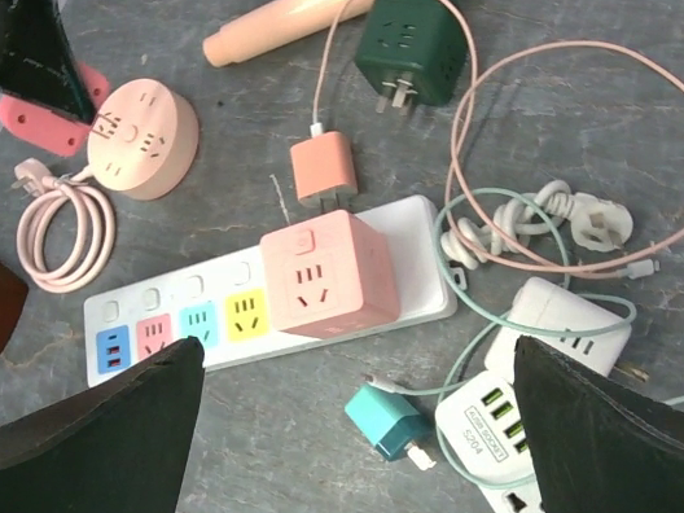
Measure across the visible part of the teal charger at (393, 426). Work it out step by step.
True span ≈ 6.6 cm
Opposite edges: (357, 390), (432, 465)
Span in pixels = √((432 - 357)² + (465 - 390)²) = 106 px
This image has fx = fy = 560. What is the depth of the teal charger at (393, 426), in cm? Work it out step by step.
Distance from the camera = focal length × true span / span in pixels = 560 × 6.6 / 106 = 34.9 cm
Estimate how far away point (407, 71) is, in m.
0.36
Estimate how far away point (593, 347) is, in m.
0.28
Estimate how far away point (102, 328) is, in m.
0.45
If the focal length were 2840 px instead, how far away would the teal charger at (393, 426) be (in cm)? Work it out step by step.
Distance from the camera = focal length × true span / span in pixels = 2840 × 6.6 / 106 = 176.8 cm
